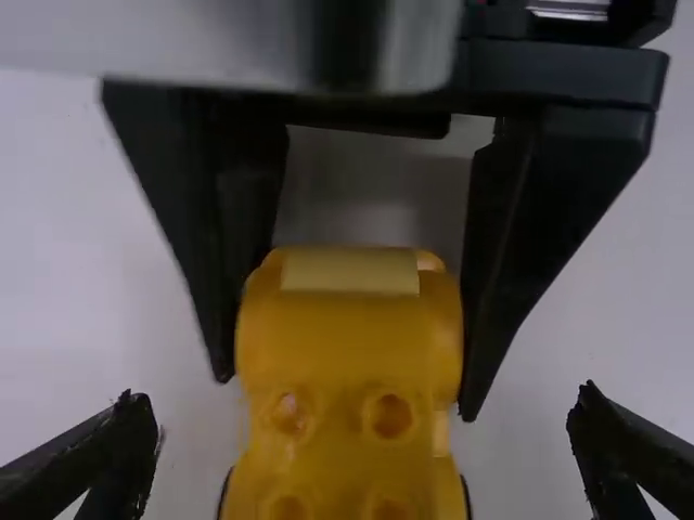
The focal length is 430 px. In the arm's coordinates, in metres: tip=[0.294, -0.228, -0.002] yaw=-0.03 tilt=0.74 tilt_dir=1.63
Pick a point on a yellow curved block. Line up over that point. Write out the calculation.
Yellow curved block: at (350, 333)
Where the gripper would land: (358, 417)
Gap right in the picture ≈ -0.001 m
Gap up in the picture ≈ 0.017 m
Picture right, in the arm's axes = (cos(yaw), sin(yaw)) = (cos(-0.03), sin(-0.03)) = (1.000, -0.030)
Picture up, in the arm's axes = (-sin(yaw), cos(yaw)) = (0.030, 1.000)
Move = gap right · picture right + gap up · picture up = -0.001 · (1.000, -0.030) + 0.017 · (0.030, 1.000) = (0.000, 0.017) m
New position = tip + move = (0.294, -0.228) + (0.000, 0.017) = (0.294, -0.211) m
Distance to move = √(0.000² + 0.017²) = 0.017 m
Lined up already (within 0.02 m)? 0.017 < 0.02, so yes
